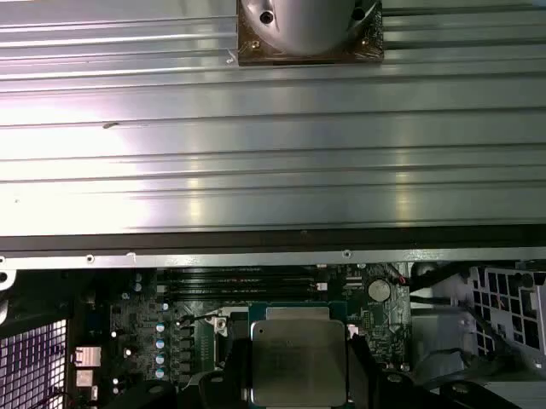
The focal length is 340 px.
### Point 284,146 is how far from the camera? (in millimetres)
Maybe 363 millimetres.

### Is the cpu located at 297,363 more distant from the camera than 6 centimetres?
Yes.

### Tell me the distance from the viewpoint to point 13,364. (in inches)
It's roughly 9.1 inches from the lens.

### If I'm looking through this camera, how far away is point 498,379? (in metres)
I'd say 0.231 metres.

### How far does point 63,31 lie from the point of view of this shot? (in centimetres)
Depth: 38.9 centimetres.

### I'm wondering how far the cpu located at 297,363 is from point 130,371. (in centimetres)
23.7 centimetres

